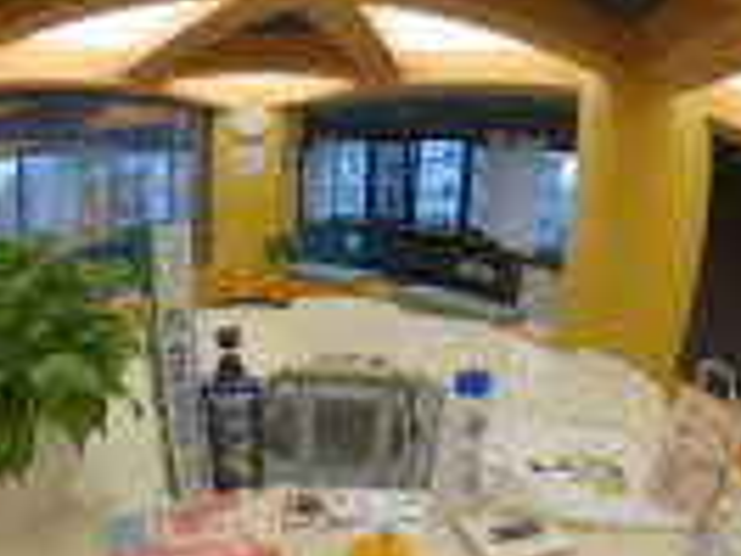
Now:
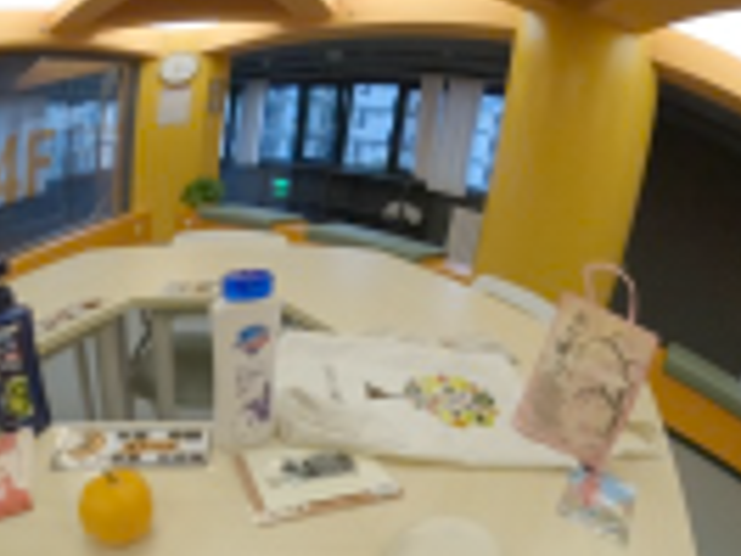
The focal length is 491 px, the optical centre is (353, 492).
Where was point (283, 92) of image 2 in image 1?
[350, 147]
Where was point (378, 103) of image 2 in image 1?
[445, 160]
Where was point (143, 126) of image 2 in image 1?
[219, 178]
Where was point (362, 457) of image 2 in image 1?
[547, 523]
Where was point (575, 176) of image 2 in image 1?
[645, 239]
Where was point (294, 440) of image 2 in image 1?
[494, 509]
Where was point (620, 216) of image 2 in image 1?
[686, 276]
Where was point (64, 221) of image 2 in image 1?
hidden
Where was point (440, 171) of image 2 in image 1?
[510, 230]
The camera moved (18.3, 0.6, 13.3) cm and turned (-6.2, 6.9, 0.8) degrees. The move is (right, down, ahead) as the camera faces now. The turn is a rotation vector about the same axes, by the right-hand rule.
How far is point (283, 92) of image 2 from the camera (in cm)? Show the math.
In image 1: (350, 147)
Lens distortion: too large to triangulate
Depth by eye ≈ 417.2 cm
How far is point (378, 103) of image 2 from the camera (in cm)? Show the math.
In image 1: (445, 160)
Lens distortion: too large to triangulate
Depth by eye ≈ 399.3 cm
